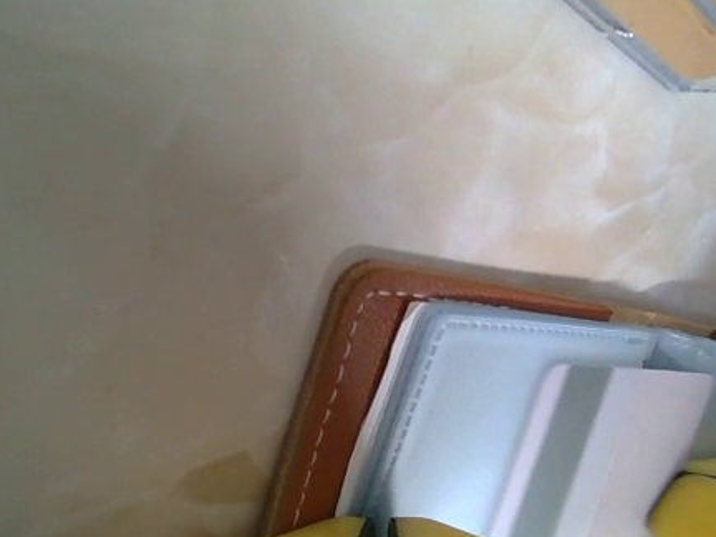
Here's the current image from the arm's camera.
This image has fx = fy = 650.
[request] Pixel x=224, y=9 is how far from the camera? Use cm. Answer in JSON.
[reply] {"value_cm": 5.9}
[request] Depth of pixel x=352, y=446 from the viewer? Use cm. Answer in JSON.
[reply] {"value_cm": 8.4}
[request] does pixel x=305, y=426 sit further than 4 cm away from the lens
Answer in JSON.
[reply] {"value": true}
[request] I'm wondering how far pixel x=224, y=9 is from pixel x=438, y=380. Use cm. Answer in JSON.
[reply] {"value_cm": 5.2}
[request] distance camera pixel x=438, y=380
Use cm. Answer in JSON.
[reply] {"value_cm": 8.7}
